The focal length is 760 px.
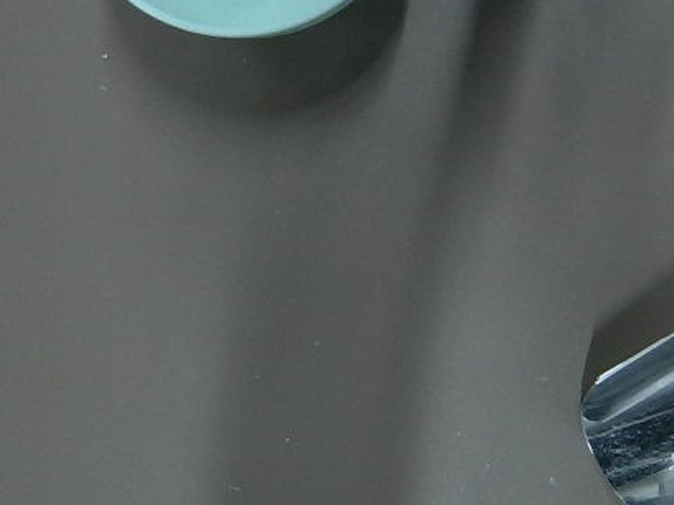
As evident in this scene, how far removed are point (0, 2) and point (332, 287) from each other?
0.200 meters

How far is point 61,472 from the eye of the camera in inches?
14.27

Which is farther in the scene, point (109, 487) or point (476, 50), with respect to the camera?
point (109, 487)

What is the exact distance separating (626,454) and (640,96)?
15.0cm

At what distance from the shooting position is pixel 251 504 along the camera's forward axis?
1.140 ft

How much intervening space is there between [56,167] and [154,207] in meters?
0.049

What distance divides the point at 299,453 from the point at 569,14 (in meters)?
0.223

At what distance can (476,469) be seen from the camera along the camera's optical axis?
1.080 ft

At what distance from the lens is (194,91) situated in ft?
1.126

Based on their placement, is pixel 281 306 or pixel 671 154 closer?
pixel 671 154

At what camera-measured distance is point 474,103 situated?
321 mm

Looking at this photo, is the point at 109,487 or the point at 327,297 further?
the point at 109,487

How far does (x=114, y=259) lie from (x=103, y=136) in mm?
56

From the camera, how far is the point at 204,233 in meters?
0.345

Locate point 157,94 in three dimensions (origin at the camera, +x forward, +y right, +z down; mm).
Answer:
(346, -80, -71)

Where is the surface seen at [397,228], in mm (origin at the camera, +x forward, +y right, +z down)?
(330, 26, -10)

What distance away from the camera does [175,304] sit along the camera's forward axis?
34.9 centimetres

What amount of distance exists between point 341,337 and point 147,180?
11.1 cm

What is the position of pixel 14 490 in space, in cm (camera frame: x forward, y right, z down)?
(36.7, -14.6, 10.8)

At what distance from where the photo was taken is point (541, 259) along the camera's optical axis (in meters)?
0.320

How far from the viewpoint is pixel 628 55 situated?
30.9cm
